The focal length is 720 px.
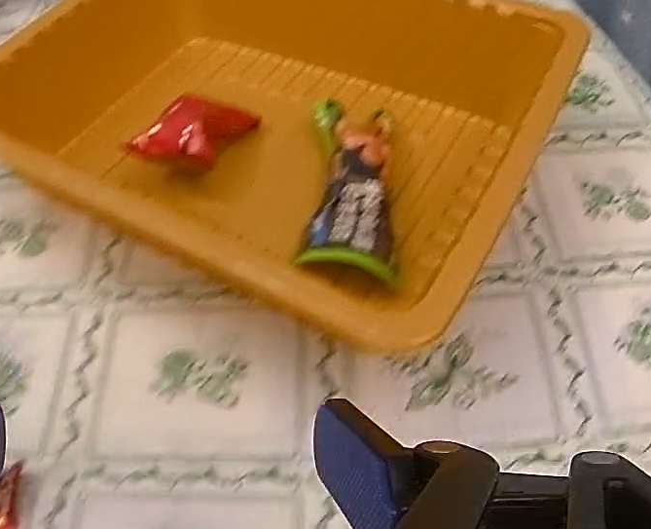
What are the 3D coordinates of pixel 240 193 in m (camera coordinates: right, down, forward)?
(-0.041, -0.035, 0.354)

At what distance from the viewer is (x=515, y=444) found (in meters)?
0.264

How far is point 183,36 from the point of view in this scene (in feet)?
1.442

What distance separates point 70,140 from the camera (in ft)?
1.265

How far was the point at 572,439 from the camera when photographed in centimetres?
26.3

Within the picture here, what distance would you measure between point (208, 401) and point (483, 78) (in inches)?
8.51

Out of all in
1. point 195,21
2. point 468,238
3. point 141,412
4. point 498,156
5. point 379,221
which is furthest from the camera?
point 195,21

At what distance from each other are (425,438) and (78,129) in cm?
25.6

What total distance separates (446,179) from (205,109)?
4.86 inches

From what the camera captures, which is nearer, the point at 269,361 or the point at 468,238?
the point at 468,238

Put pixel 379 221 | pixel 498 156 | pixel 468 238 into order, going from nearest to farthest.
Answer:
pixel 468 238
pixel 379 221
pixel 498 156

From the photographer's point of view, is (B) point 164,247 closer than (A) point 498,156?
Yes

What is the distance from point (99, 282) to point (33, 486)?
0.104 meters

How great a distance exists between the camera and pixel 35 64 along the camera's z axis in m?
0.357

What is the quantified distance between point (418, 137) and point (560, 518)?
0.304 m

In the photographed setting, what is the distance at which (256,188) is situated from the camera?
0.355 meters

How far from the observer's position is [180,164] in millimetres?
341

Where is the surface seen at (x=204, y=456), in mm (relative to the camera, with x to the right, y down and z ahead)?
(-43, 72, 265)

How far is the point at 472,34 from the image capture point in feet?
1.176

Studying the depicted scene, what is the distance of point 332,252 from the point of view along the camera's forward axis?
0.985ft

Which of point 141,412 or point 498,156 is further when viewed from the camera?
point 498,156

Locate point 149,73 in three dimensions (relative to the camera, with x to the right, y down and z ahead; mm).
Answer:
(-104, -116, 423)

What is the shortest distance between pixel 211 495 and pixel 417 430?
3.15 inches
